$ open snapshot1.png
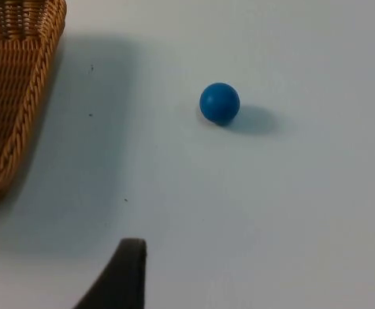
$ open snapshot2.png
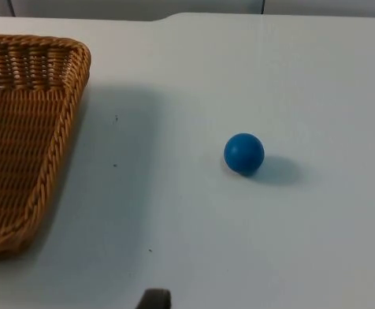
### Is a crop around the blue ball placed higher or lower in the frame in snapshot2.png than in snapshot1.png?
lower

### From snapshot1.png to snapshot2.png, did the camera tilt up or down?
up

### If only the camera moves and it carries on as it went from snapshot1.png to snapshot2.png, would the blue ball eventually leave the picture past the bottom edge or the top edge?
the bottom edge

